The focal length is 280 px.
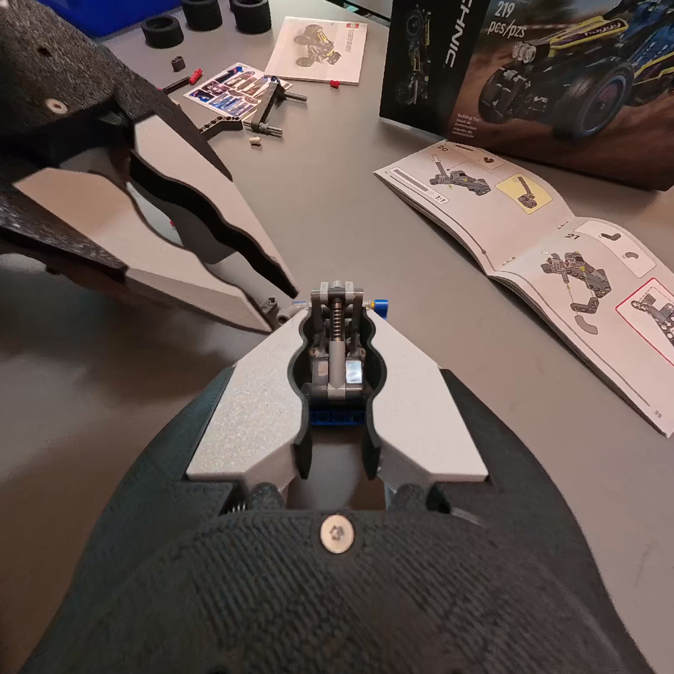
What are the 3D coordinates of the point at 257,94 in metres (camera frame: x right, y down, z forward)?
(-0.083, -0.254, 0.296)

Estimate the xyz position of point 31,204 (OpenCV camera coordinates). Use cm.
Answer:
(-10.4, -4.5, 9.6)

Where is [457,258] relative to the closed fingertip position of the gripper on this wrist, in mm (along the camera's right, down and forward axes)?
(91, -44, 59)

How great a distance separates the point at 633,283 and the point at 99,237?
306 mm

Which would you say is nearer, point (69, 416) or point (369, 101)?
point (69, 416)

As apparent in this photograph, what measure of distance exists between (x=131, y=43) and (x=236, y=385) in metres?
0.492

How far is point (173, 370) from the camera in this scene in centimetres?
17.4

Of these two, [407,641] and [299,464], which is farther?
[299,464]

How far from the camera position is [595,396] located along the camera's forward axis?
170 mm

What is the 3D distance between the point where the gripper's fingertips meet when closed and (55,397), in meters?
0.172

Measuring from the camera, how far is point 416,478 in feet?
0.210

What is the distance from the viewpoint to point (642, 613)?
5.06 inches

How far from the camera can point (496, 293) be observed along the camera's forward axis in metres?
0.200

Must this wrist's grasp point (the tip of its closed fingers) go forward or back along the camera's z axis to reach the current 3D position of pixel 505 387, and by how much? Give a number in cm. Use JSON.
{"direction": "forward", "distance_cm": 1.9}

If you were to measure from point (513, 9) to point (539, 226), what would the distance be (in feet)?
0.463

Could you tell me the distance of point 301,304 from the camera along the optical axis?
18.3 cm

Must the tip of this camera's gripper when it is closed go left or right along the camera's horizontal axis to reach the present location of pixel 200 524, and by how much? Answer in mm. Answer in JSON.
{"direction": "left", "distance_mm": 26}

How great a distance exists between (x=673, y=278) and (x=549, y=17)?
0.634ft

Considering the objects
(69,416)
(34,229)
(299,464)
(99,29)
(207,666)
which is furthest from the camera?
(99,29)

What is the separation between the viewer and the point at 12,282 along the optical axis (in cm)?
19.7

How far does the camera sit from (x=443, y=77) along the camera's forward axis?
0.231m

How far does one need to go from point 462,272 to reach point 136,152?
0.200m

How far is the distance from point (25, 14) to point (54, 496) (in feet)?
0.684

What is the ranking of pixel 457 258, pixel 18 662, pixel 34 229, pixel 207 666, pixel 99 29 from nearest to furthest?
1. pixel 207 666
2. pixel 34 229
3. pixel 18 662
4. pixel 457 258
5. pixel 99 29

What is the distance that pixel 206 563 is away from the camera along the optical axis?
46 mm

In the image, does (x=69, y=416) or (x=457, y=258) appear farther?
(x=457, y=258)

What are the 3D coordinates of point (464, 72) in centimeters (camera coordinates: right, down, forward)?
(10.0, -20.8, 22.3)
